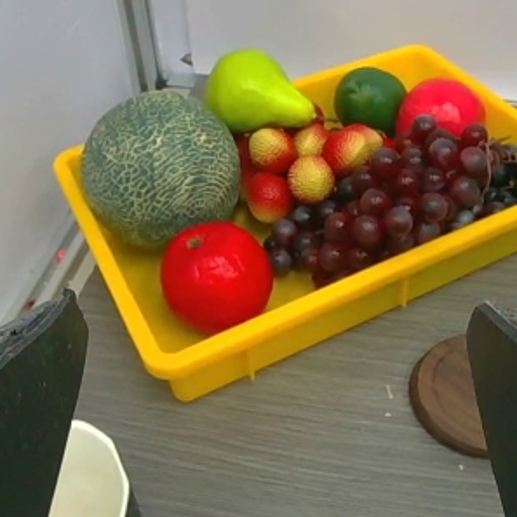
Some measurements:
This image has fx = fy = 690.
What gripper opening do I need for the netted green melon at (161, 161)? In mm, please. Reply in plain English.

111 millimetres

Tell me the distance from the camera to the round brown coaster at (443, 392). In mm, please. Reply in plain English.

439 millimetres, roughly.

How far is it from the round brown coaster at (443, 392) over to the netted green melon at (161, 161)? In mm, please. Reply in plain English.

Estimated: 244 millimetres.

